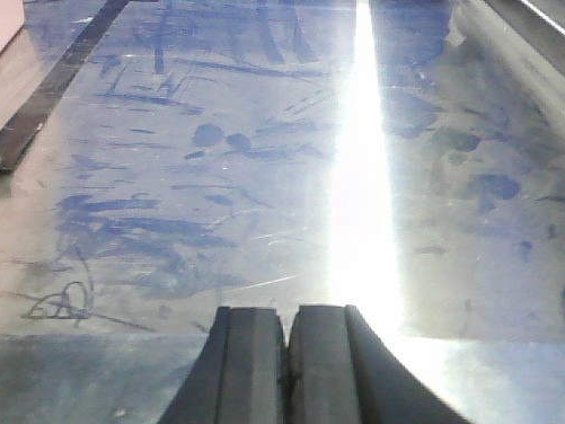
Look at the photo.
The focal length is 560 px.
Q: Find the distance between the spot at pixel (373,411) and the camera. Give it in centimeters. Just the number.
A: 8.1
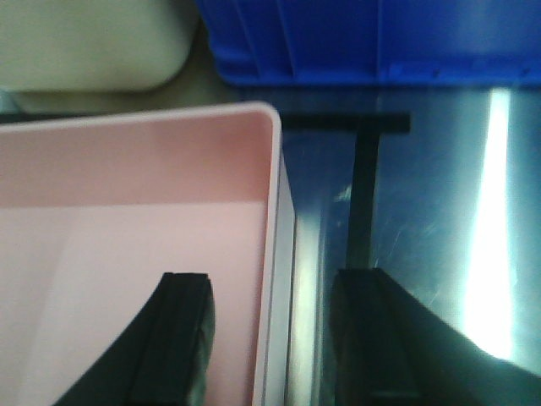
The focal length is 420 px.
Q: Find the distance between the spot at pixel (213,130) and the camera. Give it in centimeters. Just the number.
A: 24.2
